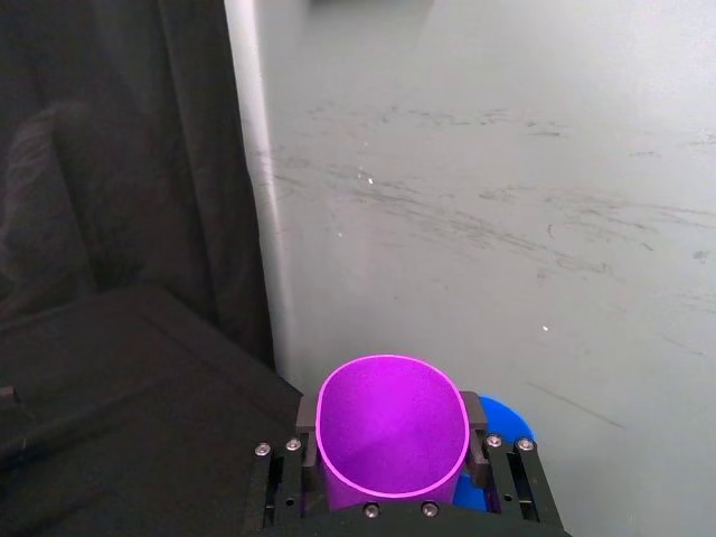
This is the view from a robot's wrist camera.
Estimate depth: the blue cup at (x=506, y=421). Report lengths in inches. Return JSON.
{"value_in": 9.0}
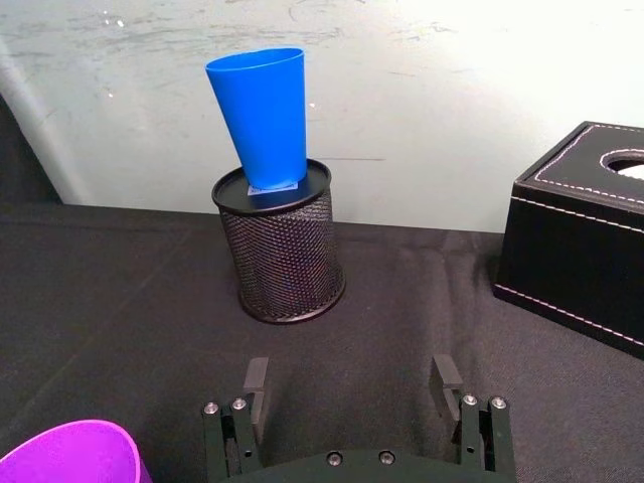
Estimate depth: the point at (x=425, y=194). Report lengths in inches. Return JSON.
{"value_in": 25.4}
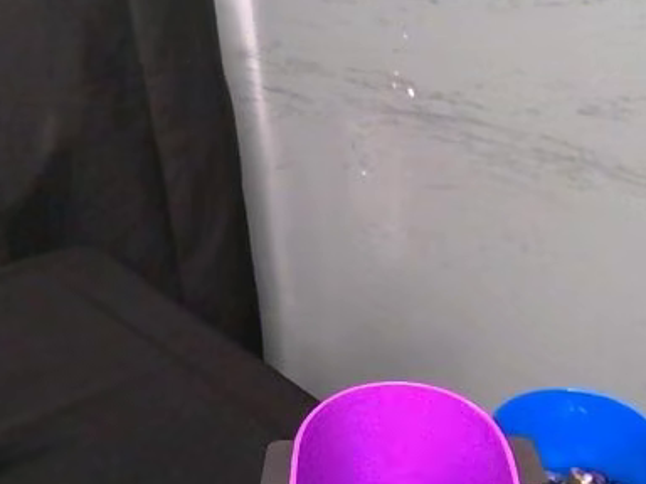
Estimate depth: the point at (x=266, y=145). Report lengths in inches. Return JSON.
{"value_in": 39.2}
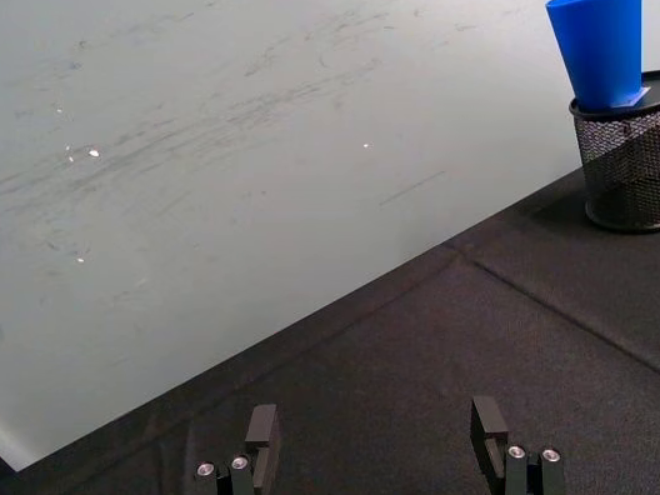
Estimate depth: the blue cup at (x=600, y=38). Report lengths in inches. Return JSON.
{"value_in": 12.6}
